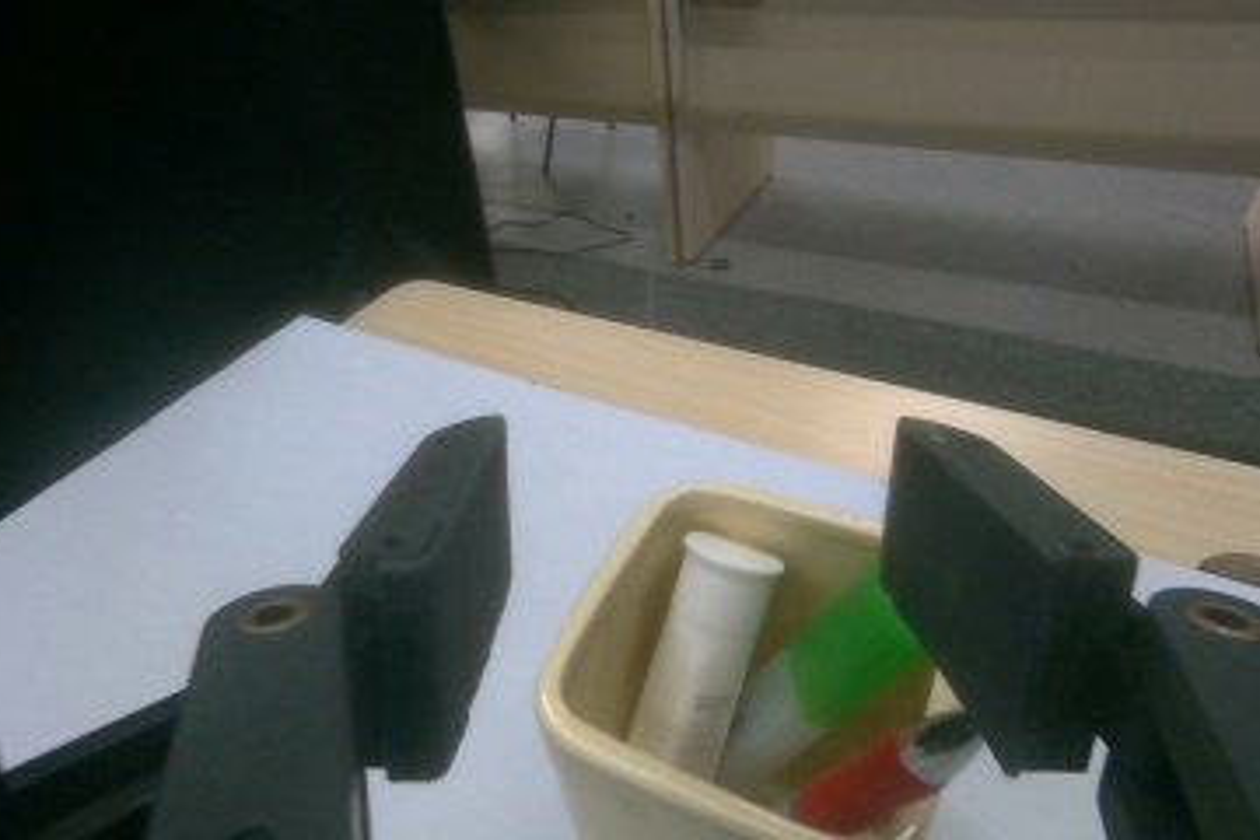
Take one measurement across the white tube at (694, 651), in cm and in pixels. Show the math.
True span ≈ 2.3 cm
Edge pixels: (661, 641), (747, 669)
Apparent span = √((747 − 661)² + (669 − 641)²) = 90 px
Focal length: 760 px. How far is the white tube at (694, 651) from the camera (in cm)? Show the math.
Distance = focal length × true span / apparent span = 760 × 2.3 / 90 = 19.4 cm
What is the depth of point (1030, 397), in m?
1.447
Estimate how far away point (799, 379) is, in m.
0.450
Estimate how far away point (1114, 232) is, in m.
1.876
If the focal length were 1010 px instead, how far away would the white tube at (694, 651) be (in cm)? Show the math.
Distance = focal length × true span / apparent span = 1010 × 2.3 / 90 = 25.8 cm
